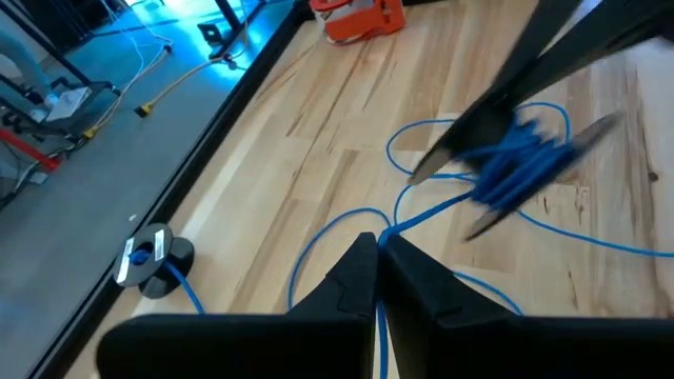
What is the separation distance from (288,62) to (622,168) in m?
0.436

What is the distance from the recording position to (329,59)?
0.488 m

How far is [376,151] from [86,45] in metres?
5.026

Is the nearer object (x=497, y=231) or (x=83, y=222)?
(x=497, y=231)

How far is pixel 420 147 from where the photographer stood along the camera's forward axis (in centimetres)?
33.5

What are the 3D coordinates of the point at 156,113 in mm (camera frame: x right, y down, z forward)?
(-1324, -577, 2444)

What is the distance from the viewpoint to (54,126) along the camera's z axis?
8.529 feet

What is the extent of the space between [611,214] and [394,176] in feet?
0.551

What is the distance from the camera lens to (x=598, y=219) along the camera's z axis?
0.792 ft

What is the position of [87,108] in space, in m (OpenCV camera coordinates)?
(-2.084, -0.696, 2.791)

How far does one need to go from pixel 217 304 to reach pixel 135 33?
14.633 ft

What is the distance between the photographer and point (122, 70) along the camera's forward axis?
3.193 metres

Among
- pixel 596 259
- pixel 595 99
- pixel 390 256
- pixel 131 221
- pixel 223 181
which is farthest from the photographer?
pixel 131 221

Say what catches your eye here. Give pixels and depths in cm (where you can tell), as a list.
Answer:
- cord (422, 215)
- spool (522, 163): 11.2 cm

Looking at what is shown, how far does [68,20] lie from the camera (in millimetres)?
3627

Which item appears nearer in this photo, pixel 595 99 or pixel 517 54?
pixel 517 54

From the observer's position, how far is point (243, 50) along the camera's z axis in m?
2.613

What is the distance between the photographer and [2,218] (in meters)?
2.272
